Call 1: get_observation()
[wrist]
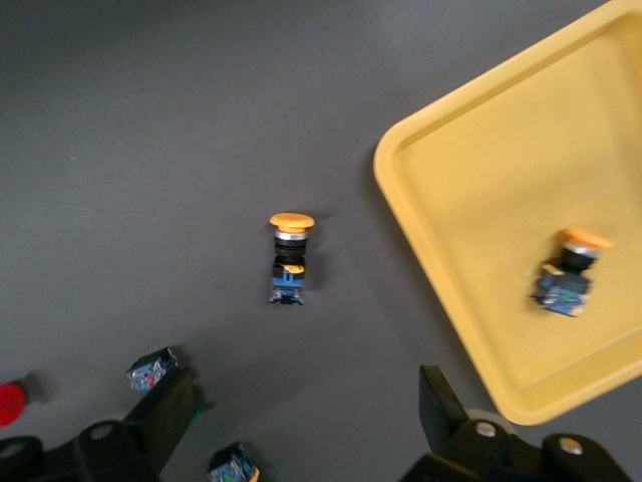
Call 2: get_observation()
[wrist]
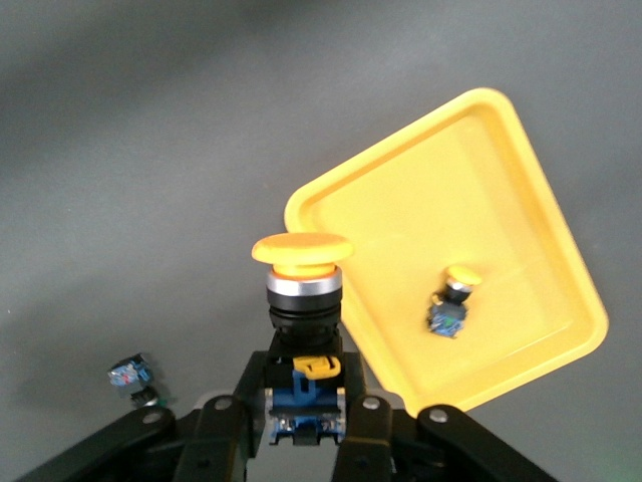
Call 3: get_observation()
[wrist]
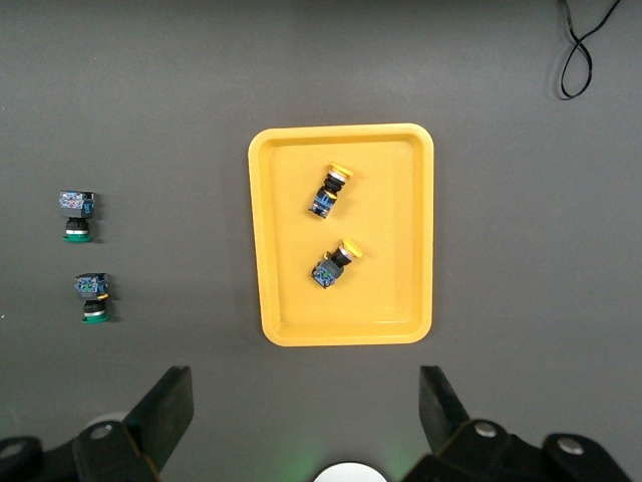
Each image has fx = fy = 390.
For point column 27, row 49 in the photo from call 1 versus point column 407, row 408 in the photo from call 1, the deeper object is point column 407, row 408 in the photo from call 1.
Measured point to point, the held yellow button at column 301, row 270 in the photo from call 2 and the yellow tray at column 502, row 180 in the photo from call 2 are 14 inches apart.
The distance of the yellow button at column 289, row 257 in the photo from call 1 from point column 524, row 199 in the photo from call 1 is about 9 inches.
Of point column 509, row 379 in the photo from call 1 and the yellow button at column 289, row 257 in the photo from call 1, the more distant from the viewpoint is point column 509, row 379 in the photo from call 1.
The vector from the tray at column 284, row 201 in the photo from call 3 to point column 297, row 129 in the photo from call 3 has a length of 4 inches.
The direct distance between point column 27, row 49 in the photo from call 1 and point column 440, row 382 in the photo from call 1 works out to 16 inches.
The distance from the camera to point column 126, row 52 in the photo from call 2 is 16 inches.
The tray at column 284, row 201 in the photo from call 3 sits 23 inches from the camera.
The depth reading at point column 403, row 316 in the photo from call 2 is 19 inches.
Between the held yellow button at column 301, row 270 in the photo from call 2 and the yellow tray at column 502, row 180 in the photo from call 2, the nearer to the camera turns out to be the held yellow button.
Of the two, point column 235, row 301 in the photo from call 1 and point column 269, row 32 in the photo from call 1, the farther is point column 235, row 301 in the photo from call 1.
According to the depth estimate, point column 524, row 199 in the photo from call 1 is 14 inches from the camera.
